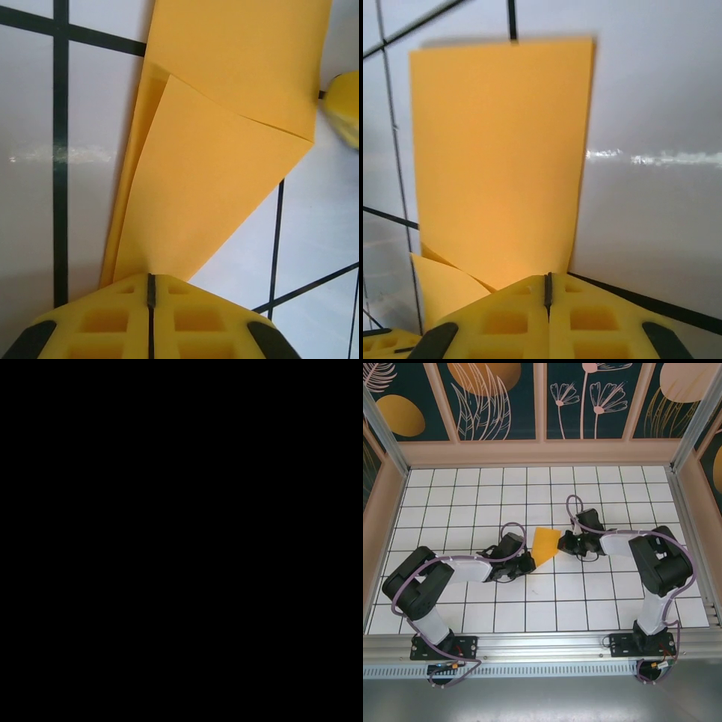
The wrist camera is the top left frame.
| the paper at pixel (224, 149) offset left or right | 3 cm to the right. |
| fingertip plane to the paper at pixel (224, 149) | 3 cm. |
